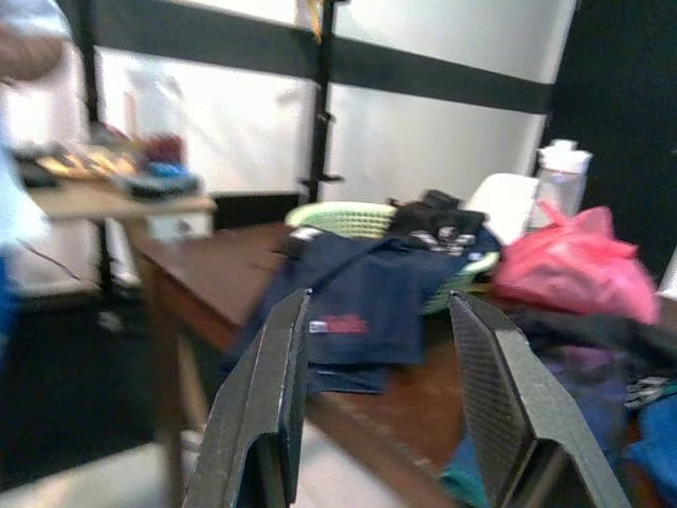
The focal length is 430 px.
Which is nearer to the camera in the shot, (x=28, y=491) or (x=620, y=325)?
(x=620, y=325)

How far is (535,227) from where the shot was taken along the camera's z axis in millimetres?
744

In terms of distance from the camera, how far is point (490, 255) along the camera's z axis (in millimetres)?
569

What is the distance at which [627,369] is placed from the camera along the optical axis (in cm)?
42.1

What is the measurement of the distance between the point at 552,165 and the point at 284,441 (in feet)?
2.521

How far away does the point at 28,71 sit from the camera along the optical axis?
660 mm

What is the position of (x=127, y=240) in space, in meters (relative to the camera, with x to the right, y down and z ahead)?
(-0.467, -0.017, 0.943)

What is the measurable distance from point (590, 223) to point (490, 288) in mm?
181

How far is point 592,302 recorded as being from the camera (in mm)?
600

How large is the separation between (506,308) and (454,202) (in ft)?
0.586

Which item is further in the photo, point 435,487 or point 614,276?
point 614,276

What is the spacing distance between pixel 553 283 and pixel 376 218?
29.2 centimetres

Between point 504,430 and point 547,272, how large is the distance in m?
0.612

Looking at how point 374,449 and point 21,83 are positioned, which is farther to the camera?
point 21,83

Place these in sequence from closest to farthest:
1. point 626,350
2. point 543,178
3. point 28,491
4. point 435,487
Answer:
1. point 435,487
2. point 626,350
3. point 543,178
4. point 28,491

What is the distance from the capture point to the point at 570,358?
17.64 inches

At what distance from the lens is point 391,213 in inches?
29.63

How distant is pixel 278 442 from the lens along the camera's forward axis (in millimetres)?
67

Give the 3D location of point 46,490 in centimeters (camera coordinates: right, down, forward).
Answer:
(-69.0, 56.8, 101.0)

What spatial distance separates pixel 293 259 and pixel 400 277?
0.124 m

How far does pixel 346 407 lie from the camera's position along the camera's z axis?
388 mm

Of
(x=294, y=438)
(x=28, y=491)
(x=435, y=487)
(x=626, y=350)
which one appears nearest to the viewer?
(x=294, y=438)

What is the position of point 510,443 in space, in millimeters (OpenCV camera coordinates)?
(30, 34, 74)
